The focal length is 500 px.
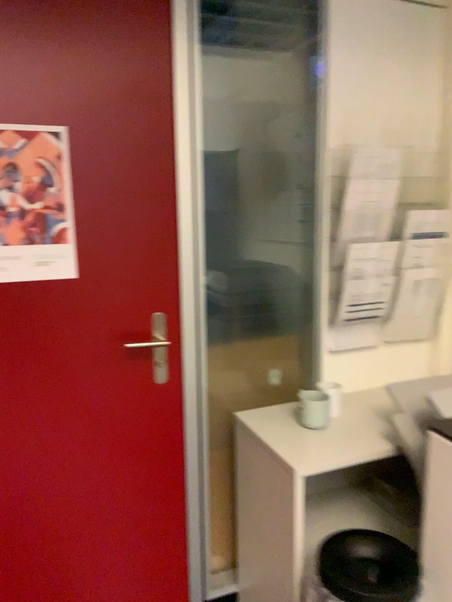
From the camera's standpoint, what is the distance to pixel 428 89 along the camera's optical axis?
186cm

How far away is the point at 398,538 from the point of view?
1.59m

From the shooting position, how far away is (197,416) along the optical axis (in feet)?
5.64

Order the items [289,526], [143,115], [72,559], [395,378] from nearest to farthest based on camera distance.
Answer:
[289,526]
[143,115]
[72,559]
[395,378]

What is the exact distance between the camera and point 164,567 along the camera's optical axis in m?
1.73

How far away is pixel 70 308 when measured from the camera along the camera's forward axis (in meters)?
1.48

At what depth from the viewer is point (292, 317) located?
196 cm

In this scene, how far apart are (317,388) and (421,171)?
895 millimetres

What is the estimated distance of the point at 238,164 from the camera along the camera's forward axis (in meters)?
1.77

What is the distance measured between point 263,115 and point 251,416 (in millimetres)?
1089

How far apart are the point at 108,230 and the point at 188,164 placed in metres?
0.32

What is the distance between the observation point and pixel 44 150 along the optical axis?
1.39 meters

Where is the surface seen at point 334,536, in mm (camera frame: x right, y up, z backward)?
(294, -651, -1355)

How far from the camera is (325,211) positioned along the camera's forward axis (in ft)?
5.77

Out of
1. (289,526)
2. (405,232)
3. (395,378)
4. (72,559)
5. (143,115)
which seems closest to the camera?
(289,526)

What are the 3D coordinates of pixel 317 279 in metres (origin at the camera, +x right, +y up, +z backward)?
(0.33, 0.05, -1.80)

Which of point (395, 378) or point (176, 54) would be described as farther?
point (395, 378)

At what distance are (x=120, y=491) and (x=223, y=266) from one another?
2.71 ft

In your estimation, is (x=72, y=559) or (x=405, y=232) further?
(x=405, y=232)

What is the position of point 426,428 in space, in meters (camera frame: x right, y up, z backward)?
(0.49, -0.32, -1.22)

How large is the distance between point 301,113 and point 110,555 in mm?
1633

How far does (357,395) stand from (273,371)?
0.32 m

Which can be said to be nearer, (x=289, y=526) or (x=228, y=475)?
(x=289, y=526)
